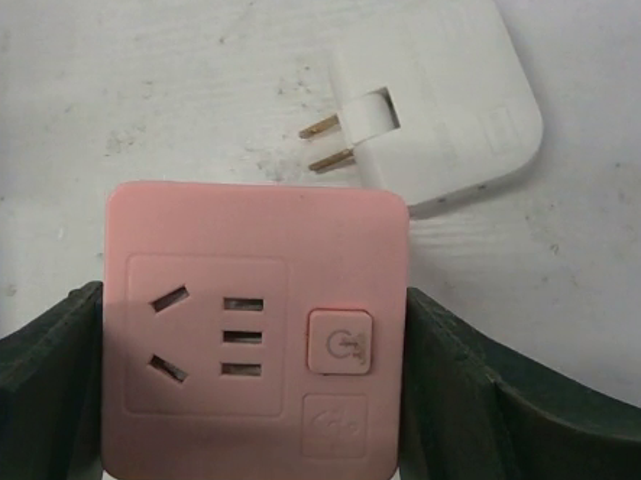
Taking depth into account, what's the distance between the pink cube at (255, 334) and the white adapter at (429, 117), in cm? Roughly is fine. About 11 cm
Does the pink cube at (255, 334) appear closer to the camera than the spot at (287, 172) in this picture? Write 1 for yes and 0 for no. 1
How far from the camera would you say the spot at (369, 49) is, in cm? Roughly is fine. About 21 cm
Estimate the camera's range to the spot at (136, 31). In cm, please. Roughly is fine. About 25 cm
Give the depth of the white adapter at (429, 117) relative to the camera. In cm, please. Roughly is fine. About 20 cm
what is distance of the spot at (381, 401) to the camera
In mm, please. About 121 mm
